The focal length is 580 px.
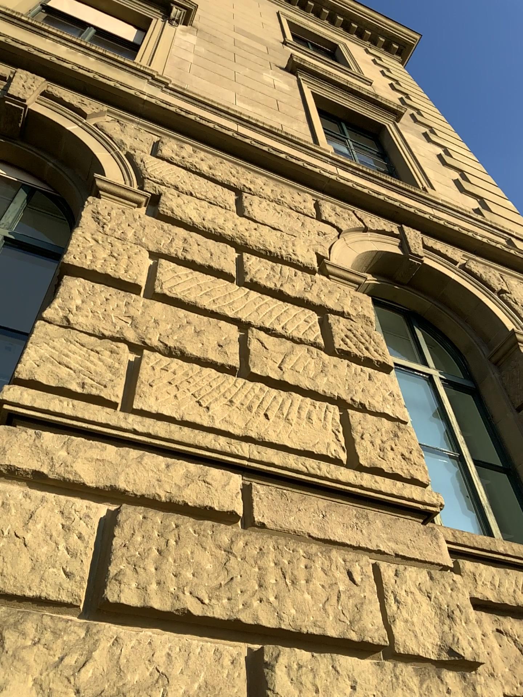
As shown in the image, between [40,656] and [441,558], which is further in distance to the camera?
[441,558]

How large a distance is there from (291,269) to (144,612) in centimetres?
310

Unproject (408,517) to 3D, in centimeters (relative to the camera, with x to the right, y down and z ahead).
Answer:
(83, 99, 327)

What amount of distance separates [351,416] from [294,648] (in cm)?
153

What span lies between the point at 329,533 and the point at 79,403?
4.60 ft

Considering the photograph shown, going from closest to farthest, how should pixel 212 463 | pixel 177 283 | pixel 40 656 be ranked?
pixel 40 656, pixel 212 463, pixel 177 283

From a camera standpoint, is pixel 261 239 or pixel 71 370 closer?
pixel 71 370

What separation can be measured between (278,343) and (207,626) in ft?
6.43

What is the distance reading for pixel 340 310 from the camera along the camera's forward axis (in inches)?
180

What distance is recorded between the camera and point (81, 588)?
218cm

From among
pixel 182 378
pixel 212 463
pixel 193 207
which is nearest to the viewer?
pixel 212 463

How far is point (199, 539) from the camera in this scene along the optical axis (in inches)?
98.9

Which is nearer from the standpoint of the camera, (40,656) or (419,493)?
(40,656)

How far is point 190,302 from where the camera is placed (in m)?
3.83

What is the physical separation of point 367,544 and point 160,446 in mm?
1158

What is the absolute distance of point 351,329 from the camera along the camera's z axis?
4414 millimetres

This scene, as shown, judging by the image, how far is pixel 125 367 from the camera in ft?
10.2

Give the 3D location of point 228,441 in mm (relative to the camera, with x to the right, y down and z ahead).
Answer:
(-167, 525, 3070)

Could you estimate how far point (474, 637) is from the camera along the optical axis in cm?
275

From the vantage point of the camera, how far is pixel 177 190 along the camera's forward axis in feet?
16.1

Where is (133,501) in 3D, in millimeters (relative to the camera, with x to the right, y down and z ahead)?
(-567, 712, 2596)

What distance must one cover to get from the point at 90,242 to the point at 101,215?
0.40 m

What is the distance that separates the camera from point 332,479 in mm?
3158
